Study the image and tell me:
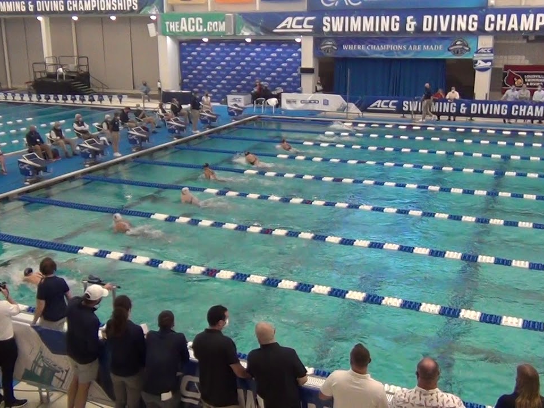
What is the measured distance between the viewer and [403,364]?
5.85m

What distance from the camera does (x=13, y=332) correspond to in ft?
15.2

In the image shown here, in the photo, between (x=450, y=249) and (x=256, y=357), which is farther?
(x=450, y=249)

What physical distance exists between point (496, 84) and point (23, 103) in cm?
1860

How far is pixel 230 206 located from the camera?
1083 cm

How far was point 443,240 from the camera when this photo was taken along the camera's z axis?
9021 millimetres

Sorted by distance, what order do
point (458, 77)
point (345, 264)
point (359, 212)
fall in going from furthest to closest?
point (458, 77) → point (359, 212) → point (345, 264)

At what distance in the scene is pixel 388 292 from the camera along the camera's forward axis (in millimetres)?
7247

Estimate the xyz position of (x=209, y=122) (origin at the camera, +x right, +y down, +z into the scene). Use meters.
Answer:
(-1.94, -2.52, 19.36)

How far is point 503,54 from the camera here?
22302 mm

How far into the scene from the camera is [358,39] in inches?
907

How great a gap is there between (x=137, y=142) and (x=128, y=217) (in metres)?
5.89

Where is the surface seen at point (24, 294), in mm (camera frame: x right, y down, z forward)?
(-2934, 1076, 7349)

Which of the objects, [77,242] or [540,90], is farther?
[540,90]

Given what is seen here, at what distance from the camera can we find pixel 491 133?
17.9 m

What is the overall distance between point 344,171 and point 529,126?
812 centimetres

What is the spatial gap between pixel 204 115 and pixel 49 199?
8.61 m

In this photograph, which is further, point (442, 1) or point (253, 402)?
point (442, 1)

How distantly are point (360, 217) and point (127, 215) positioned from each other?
378cm

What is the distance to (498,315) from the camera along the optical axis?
20.9ft

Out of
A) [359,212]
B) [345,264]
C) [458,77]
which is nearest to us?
[345,264]

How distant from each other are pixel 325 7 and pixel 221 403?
68.0 ft

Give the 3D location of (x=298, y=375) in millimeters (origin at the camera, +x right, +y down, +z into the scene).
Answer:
(159, 1016, 3708)
